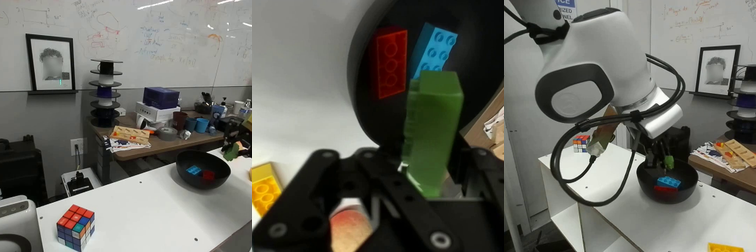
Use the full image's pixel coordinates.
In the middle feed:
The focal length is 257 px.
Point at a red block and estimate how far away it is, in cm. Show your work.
Pixel: (391, 64)
Endpoints: (387, 97), (388, 27)
Apparent size = sqrt((388 - 387)**2 + (97 - 27)**2) = 70 px
Physical size ~ 6.4 cm
Distance = focal length * physical size / apparent size = 257 * 6.4 / 70 = 23.5 cm
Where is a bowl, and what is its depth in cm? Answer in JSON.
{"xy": [481, 56], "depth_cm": 25.7}
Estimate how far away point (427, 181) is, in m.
0.152
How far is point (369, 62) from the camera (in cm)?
23.6
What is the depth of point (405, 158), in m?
0.147
